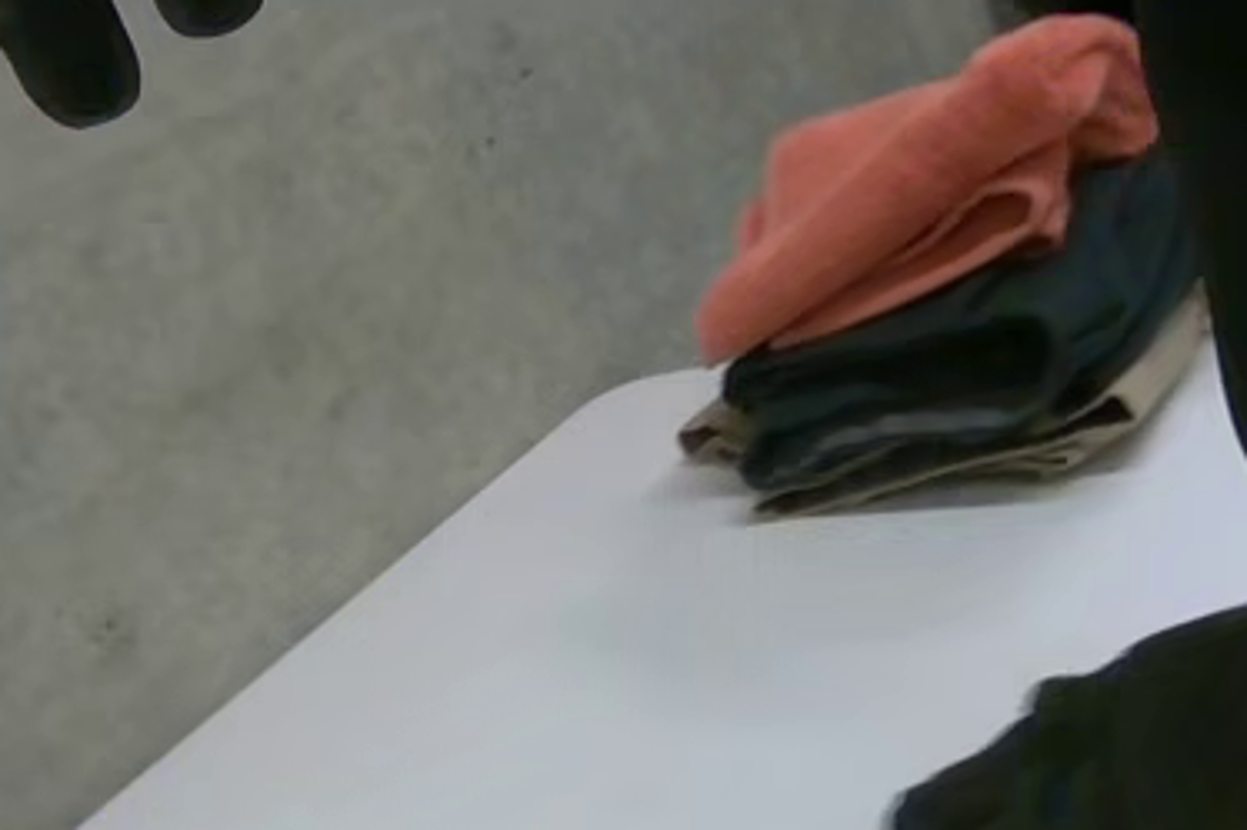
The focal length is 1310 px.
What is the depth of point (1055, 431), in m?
0.56
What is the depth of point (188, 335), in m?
0.77
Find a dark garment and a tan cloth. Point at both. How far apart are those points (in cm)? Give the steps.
Dark garment: at (991, 358), depth ≈ 54.8 cm
Tan cloth: at (1078, 435), depth ≈ 55.5 cm
Offset across the image ≈ 5.1 cm
Depth offset = 55.5 - 54.8 = 0.7 cm
Distance = √(offset across the image² + depth offset²) = √(5.1² + 0.7²) = 5.1 cm
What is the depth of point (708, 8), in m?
1.19
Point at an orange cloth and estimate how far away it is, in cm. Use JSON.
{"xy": [895, 198], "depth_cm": 56.6}
